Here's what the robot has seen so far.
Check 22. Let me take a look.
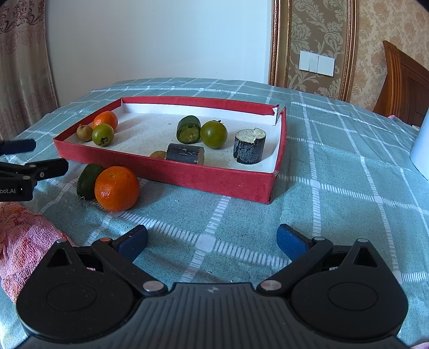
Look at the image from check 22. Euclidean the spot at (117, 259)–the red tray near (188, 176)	119 mm
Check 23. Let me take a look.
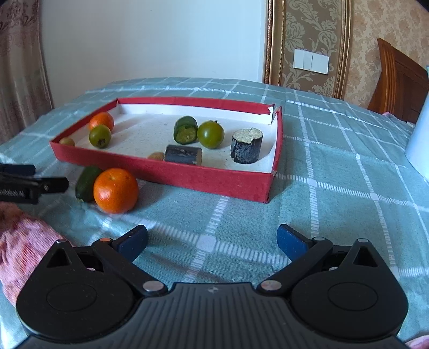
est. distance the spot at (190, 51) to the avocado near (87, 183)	840 mm
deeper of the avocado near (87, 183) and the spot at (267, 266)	the avocado near (87, 183)
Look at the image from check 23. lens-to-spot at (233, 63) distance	799 mm
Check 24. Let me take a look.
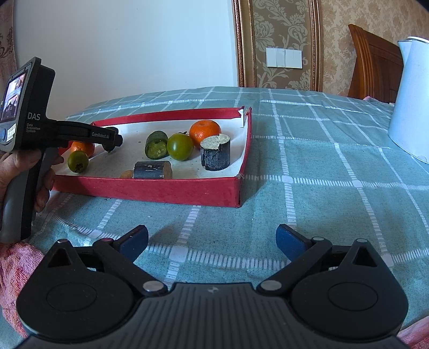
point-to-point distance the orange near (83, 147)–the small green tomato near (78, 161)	41 mm
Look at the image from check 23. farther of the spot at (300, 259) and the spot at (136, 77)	the spot at (136, 77)
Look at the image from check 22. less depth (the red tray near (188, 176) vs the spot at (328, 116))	the red tray near (188, 176)
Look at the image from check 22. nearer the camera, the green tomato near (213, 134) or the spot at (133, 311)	the spot at (133, 311)
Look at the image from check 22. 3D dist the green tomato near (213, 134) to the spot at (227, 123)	82 mm
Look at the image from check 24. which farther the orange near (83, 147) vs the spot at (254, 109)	the spot at (254, 109)
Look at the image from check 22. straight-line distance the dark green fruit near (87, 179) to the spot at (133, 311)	170 mm
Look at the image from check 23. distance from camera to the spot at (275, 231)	158 mm
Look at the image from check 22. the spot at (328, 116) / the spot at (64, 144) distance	506 mm
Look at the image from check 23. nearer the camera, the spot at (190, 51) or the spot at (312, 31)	the spot at (312, 31)
